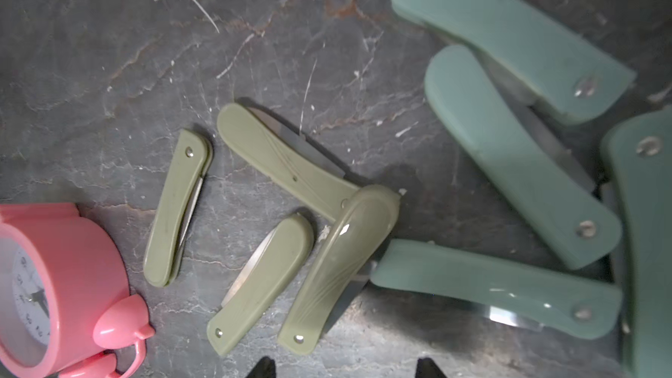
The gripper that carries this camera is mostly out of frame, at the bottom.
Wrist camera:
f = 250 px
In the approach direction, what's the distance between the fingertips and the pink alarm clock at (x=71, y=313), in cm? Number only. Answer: 5.7
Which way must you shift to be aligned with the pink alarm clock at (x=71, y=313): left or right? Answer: left
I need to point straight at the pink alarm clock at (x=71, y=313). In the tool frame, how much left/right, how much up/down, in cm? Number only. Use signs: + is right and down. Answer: (-17.8, 3.3)
